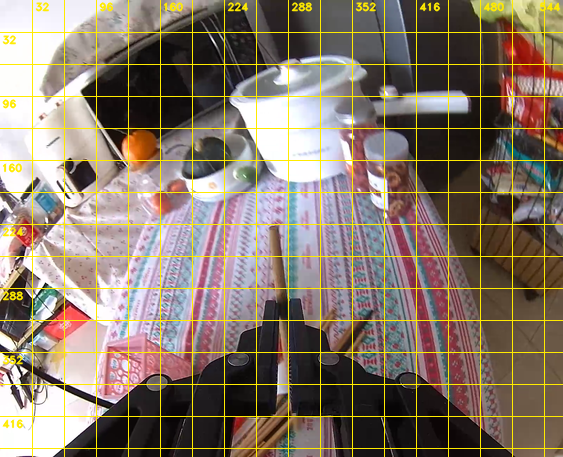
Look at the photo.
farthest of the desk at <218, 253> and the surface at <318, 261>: the desk at <218, 253>
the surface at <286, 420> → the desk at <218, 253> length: 29 cm
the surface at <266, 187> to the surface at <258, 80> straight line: 23 cm
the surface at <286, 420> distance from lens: 24 cm
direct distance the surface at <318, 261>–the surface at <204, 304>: 19 cm
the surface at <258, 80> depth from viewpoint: 45 cm
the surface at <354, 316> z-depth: 30 cm
